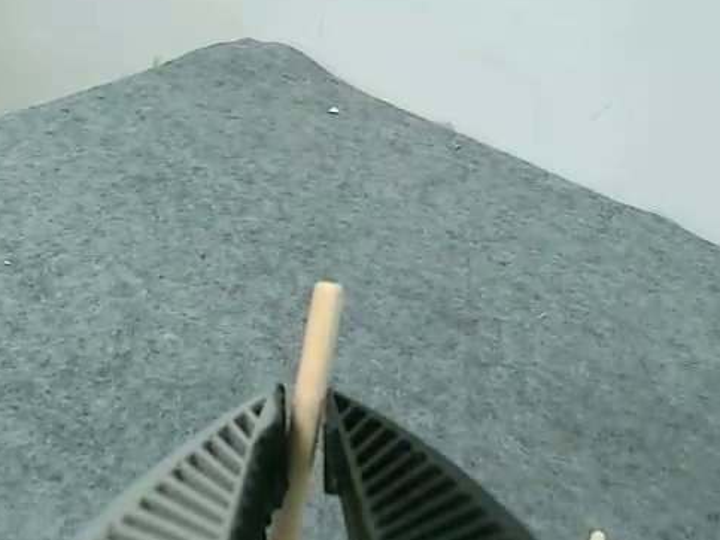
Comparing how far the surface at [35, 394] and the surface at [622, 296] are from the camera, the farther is the surface at [622, 296].
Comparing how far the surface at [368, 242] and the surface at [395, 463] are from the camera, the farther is the surface at [368, 242].
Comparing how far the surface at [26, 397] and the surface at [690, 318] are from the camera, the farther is the surface at [690, 318].
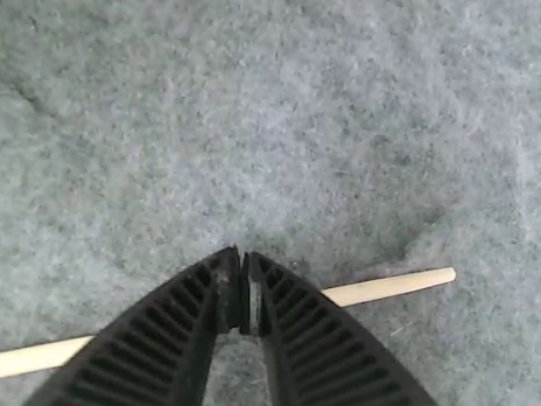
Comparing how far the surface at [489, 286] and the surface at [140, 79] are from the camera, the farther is the surface at [489, 286].
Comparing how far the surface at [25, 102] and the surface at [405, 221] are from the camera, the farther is the surface at [405, 221].
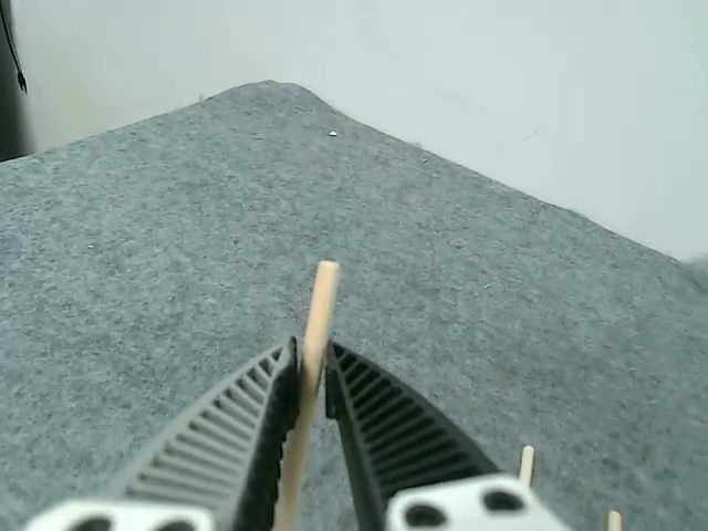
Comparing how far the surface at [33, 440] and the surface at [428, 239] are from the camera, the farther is the surface at [428, 239].
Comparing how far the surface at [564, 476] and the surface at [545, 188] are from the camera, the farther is the surface at [545, 188].
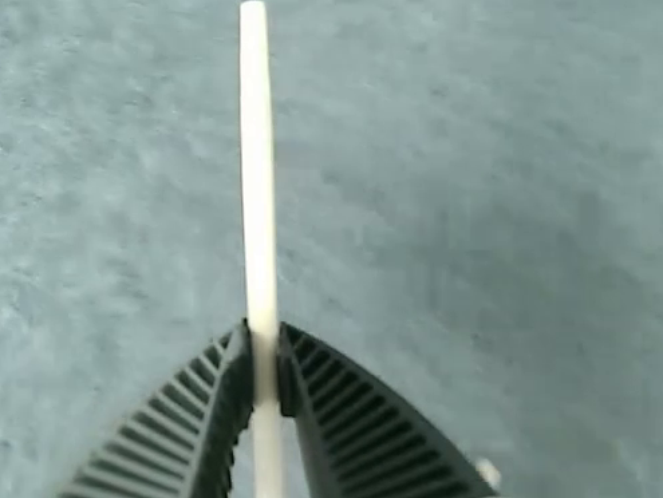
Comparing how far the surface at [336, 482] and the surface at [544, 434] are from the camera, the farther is the surface at [544, 434].
